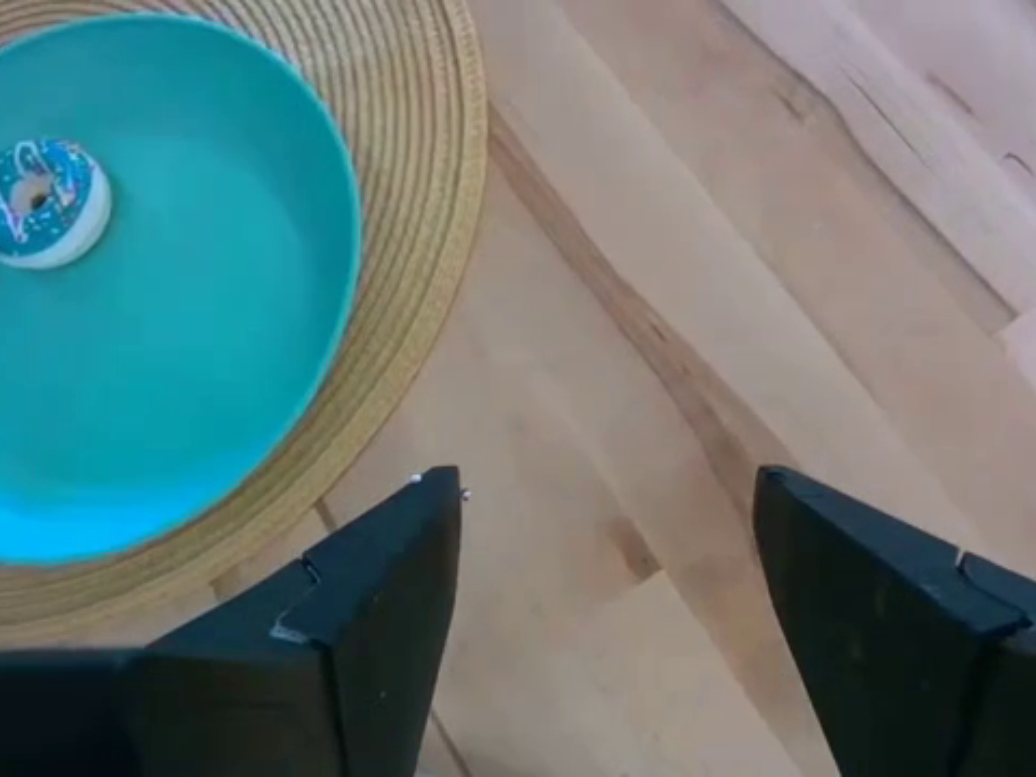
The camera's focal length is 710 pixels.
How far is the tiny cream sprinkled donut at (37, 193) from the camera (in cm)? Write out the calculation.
True size ≈ 4.8 cm
Edges: (41, 139), (41, 268)
Size in the image = 268 - 139 = 129 px
Distance = focal length · true size / size in the image = 710 · 4.8 / 129 = 26.4 cm
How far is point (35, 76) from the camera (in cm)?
26.0
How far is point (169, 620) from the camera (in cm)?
23.2
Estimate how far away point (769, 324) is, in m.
0.235
